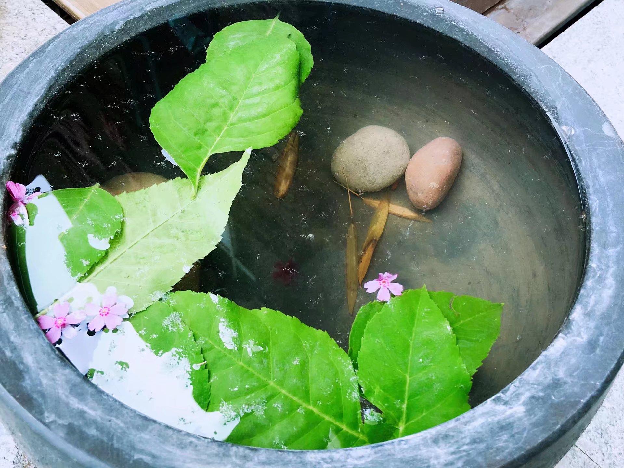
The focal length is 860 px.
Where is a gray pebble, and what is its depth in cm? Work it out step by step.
Position in the image: (370, 159)
Endpoints: (332, 172), (407, 146)
Span in the image = √((407 - 332)² + (172 - 146)²) = 79 px
Actual span ≈ 5.1 cm
Distance = focal length · actual span / span in the image = 860 · 5.1 / 79 = 55.5 cm
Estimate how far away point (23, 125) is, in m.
0.428
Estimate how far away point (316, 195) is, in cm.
54.6
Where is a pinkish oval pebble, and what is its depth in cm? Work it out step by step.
Position in the image: (432, 172)
Endpoints: (415, 206), (450, 138)
Span in the image = √((450 - 415)² + (206 - 138)²) = 76 px
Actual span ≈ 4.8 cm
Distance = focal length · actual span / span in the image = 860 · 4.8 / 76 = 54.3 cm
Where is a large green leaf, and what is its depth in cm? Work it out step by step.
Position in the image: (274, 375)
Endpoints: (170, 295), (362, 443)
Span in the image = √((362 - 170)² + (443 - 295)²) = 242 px
Actual span ≈ 11.9 cm
Distance = focal length · actual span / span in the image = 860 · 11.9 / 242 = 42.3 cm
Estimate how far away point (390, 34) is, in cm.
50.2
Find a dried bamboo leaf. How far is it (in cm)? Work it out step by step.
Position in the image: (391, 208)
Endpoints: (335, 181), (430, 221)
Span in the image = √((430 - 335)² + (221 - 181)²) = 103 px
Actual span ≈ 6.5 cm
Distance = focal length · actual span / span in the image = 860 · 6.5 / 103 = 54.3 cm
